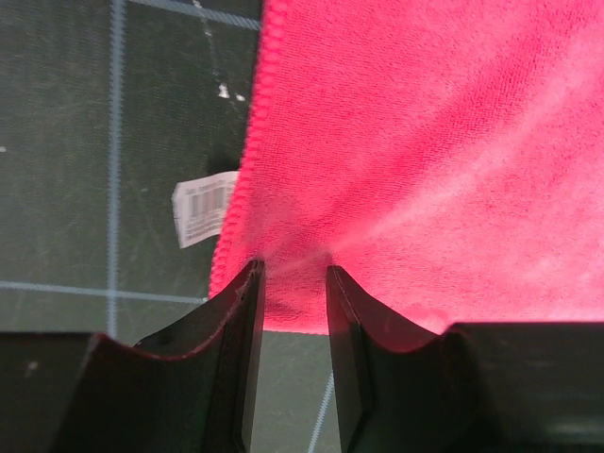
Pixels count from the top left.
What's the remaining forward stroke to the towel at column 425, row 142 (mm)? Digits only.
31

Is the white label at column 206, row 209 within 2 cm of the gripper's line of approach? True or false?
false

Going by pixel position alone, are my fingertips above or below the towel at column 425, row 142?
below

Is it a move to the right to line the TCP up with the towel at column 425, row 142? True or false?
true

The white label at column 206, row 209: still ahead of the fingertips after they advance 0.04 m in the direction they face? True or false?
false

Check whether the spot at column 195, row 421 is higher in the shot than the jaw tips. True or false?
false

